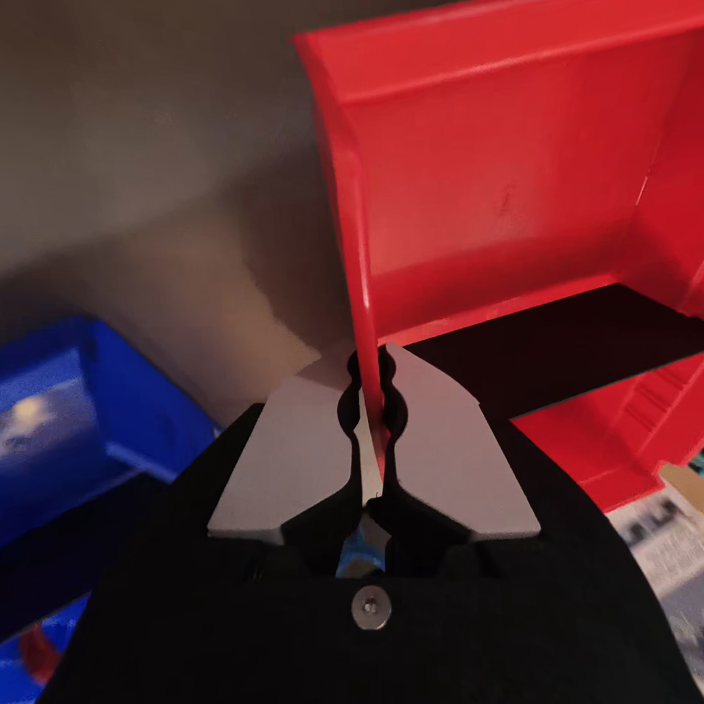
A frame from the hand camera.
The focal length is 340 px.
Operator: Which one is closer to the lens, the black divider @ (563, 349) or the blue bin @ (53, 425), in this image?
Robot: The black divider is in front.
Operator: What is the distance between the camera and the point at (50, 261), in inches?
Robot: The point at (50, 261) sits about 7.1 inches away.
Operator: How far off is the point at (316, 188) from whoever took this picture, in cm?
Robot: Roughly 20.8 centimeters.
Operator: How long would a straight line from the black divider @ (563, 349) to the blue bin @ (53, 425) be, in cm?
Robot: It comes to 32.0 centimeters.
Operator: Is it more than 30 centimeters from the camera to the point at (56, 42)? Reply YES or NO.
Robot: NO.
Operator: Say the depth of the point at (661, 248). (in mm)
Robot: 195 millimeters, roughly.
